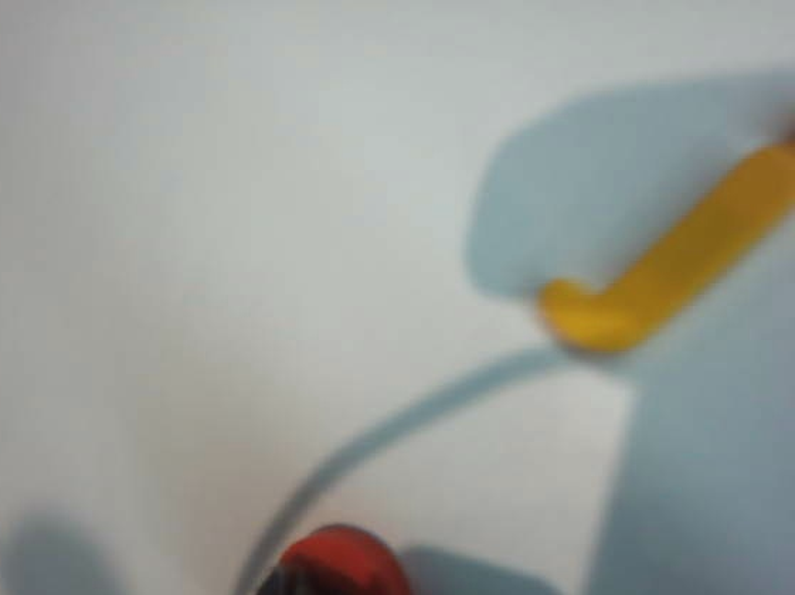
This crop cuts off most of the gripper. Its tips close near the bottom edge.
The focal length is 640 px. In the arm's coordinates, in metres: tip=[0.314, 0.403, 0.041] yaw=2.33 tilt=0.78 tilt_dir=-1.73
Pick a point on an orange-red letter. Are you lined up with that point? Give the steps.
Orange-red letter: pixel (363, 587)
Going straight down, the gripper lands at: (298, 584)
Gap right in the picture: about 0.012 m
Gap up in the picture: about 0.002 m
Picture right, in the arm's axes = (cos(yaw), sin(yaw)) = (cos(2.33), sin(2.33)) = (-0.688, 0.725)
Picture up, in the arm's axes = (-sin(yaw), cos(yaw)) = (-0.725, -0.688)
Move = gap right * picture right + gap up * picture up = 0.012 * (-0.688, 0.725) + 0.002 * (-0.725, -0.688) = (-0.010, 0.007) m
Target = tip + move = (0.314, 0.403) + (-0.010, 0.007) = (0.304, 0.410) m
Length of the move = sqrt((-0.010)^2 + 0.007^2) = 0.012 m
Lined up (within 0.02 m)? 0.012 < 0.02, so yes
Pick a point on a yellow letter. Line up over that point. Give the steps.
Yellow letter: pixel (675, 271)
Going straight down, the gripper lands at: (298, 584)
Gap right in the picture: about 0.050 m
Gap up in the picture: about 0.044 m
Picture right, in the arm's axes = (cos(yaw), sin(yaw)) = (cos(2.33), sin(2.33)) = (-0.688, 0.725)
Picture up, in the arm's axes = (-sin(yaw), cos(yaw)) = (-0.725, -0.688)
Move = gap right * picture right + gap up * picture up = 0.050 * (-0.688, 0.725) + 0.044 * (-0.725, -0.688) = (-0.066, 0.006) m
Target = tip + move = (0.314, 0.403) + (-0.066, 0.006) = (0.248, 0.409) m
Length of the move = sqrt((-0.066)^2 + 0.006^2) = 0.066 m
Lined up before the move (within 0.02 m)? 0.066 >= 0.02, so no
